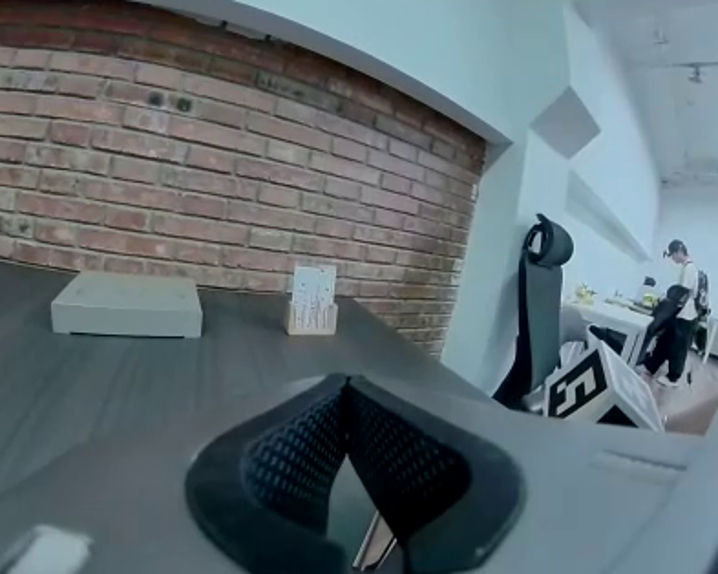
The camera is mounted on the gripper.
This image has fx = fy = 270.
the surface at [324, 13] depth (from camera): 44.8 cm
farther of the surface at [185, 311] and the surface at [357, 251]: the surface at [357, 251]
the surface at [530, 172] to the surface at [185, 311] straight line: 114.1 cm
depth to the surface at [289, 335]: 53.2 cm
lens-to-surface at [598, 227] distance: 186.3 cm
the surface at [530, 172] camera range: 88.6 cm
